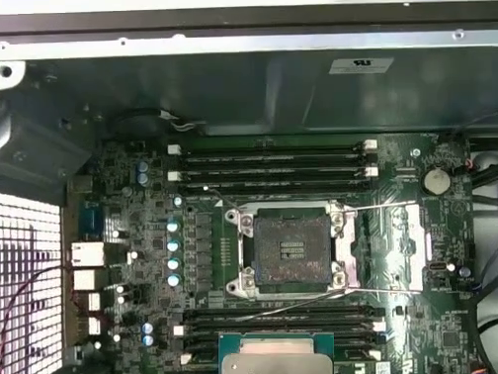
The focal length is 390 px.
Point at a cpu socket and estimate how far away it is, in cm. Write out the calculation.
Position in the image: (295, 254)
Endpoints: (238, 252), (351, 249)
Size in pixels = sqrt((351 - 238)**2 + (252 - 249)**2) = 113 px
Actual size ~ 8.5 cm
Depth = focal length * actual size / size in pixels = 390 * 8.5 / 113 = 29.3 cm
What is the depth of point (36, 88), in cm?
18.9
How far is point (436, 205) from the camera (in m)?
0.306
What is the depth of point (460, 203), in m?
0.306
